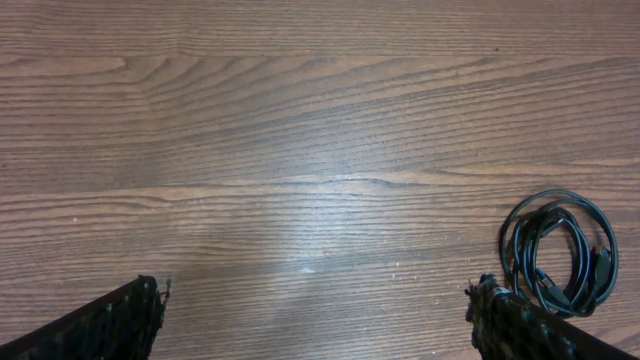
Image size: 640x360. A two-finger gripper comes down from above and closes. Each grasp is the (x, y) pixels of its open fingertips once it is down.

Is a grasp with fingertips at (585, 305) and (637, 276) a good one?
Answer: No

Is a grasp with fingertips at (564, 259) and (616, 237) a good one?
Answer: Yes

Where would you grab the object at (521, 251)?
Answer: [[540, 202], [551, 238]]

